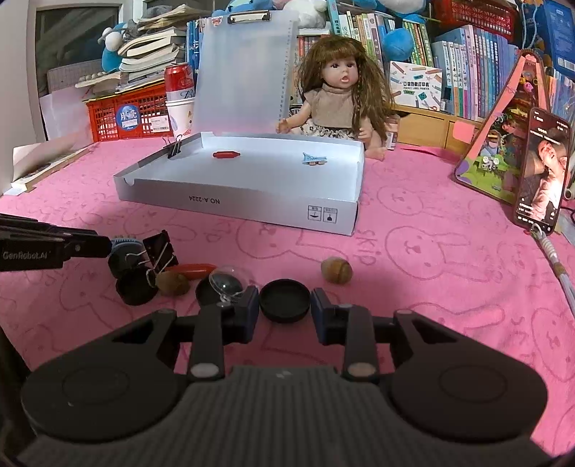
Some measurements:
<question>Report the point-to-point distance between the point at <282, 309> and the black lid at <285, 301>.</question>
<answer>0.005 meters</answer>
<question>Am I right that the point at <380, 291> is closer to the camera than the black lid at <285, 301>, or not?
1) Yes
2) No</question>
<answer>2) No</answer>
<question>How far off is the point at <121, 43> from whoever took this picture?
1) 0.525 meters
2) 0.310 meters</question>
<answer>1) 0.525 meters</answer>
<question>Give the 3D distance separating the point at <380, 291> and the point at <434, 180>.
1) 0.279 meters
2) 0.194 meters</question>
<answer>1) 0.279 meters</answer>
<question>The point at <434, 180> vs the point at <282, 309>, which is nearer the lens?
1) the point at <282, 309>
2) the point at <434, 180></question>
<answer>1) the point at <282, 309></answer>
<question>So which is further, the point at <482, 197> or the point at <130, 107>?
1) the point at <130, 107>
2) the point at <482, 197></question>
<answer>1) the point at <130, 107></answer>
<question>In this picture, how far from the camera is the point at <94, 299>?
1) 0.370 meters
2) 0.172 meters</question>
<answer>2) 0.172 meters</answer>
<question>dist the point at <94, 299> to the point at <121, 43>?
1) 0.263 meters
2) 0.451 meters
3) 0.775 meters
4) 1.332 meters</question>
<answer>3) 0.775 meters</answer>
